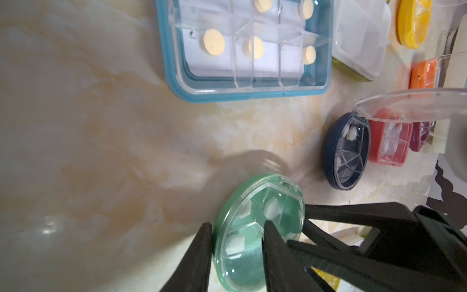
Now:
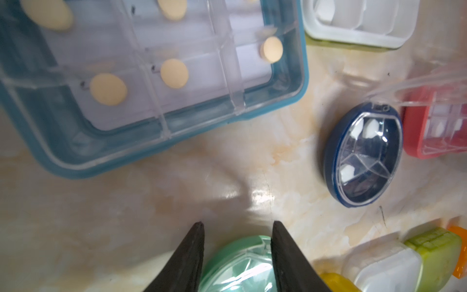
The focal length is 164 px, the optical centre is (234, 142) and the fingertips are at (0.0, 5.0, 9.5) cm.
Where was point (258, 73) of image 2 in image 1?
[296, 69]
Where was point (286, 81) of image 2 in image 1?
[313, 79]
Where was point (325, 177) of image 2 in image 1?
[324, 162]
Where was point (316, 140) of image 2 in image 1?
[319, 134]
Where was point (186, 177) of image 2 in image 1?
[235, 136]
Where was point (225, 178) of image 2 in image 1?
[260, 145]
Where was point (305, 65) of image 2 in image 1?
[329, 70]
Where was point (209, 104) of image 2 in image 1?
[266, 79]
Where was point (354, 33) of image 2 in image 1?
[352, 60]
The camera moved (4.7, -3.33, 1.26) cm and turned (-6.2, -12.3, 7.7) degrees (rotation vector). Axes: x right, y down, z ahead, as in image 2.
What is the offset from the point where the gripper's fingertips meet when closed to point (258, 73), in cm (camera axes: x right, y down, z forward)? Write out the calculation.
Match in image 1: (296, 69)
Lens distortion: small
With the camera's turn undone = (296, 69) rotated by (6.2, 12.3, -7.7) degrees = (332, 25)
Disparity in x = 332 - 258 = 74 px
Pixels from centre = 332 - 234 = 98 px
Depth = (focal length * move right - pixels from centre * move ahead) / disparity = (164 * 4.7 - 98 * 1.26) / 74 = (770.8 - 123.48) / 74 = 647.32 / 74 = 8.7 cm
Right of the camera ≈ 1.3 cm
Down from the camera ≈ -3.5 cm
Offset = (right, down, depth) - fingertips = (1.3, -3.5, 8.7) - (0.0, 5.0, 9.5) = (1.3, -8.5, -0.8) cm
Between the fingers? no
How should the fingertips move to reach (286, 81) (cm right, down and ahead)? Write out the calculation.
Match in image 1: (313, 79)
Lens distortion: small
With the camera's turn undone = (313, 79) rotated by (6.2, 12.3, -7.7) degrees = (356, 32)
Disparity in x = 356 - 286 = 70 px
Pixels from centre = 356 - 234 = 122 px
Depth = (focal length * move right - pixels from centre * move ahead) / disparity = (164 * 4.7 - 122 * 1.26) / 70 = (770.8 - 153.72) / 70 = 617.08 / 70 = 8.8 cm
Right of the camera ≈ 2.8 cm
Down from the camera ≈ -3.1 cm
Offset = (right, down, depth) - fingertips = (2.8, -3.1, 8.8) - (0.0, 5.0, 9.5) = (2.8, -8.1, -0.7) cm
Between the fingers? no
